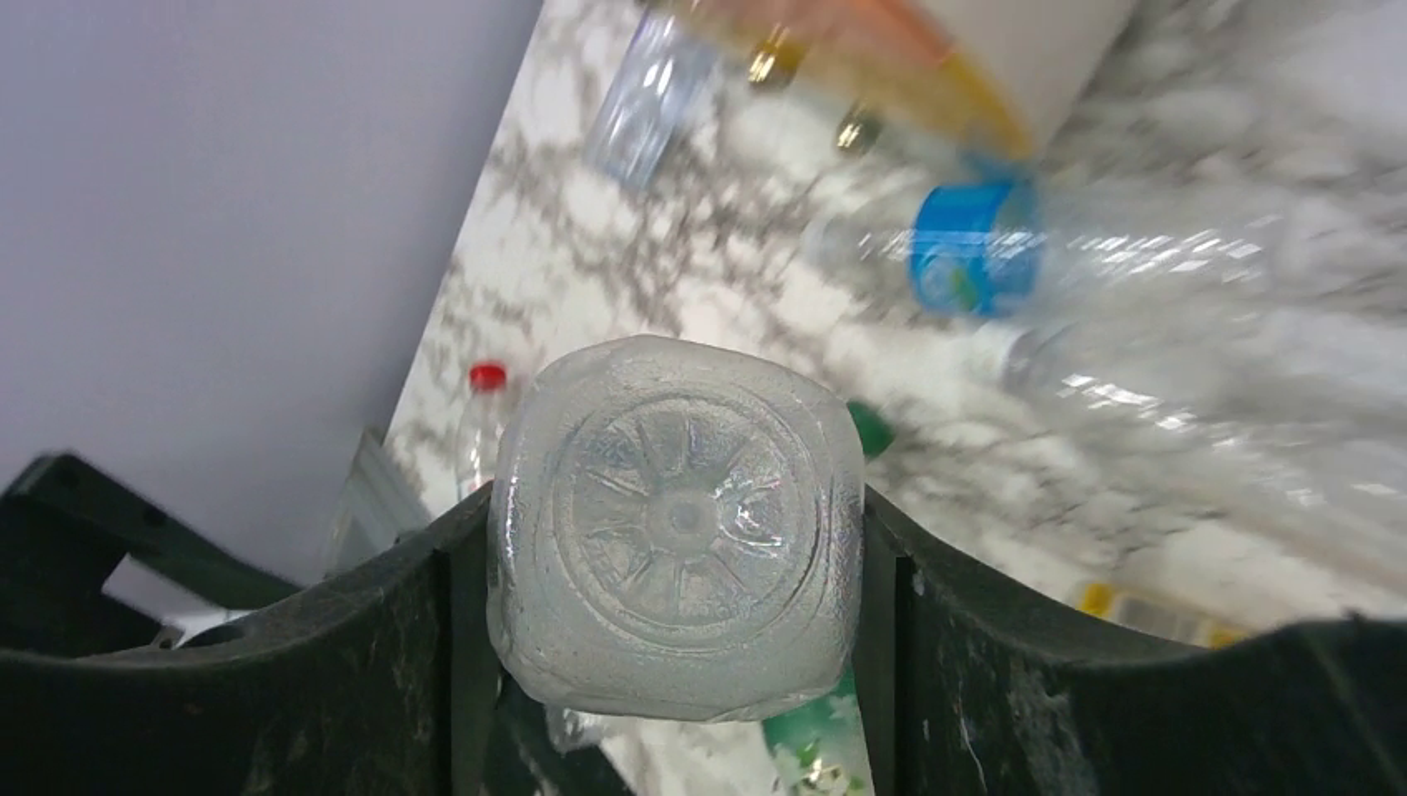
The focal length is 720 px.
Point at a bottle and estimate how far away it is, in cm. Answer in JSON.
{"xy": [676, 509], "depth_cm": 12.2}
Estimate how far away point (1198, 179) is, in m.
0.324
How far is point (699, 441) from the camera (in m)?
0.123
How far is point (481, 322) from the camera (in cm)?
70.8
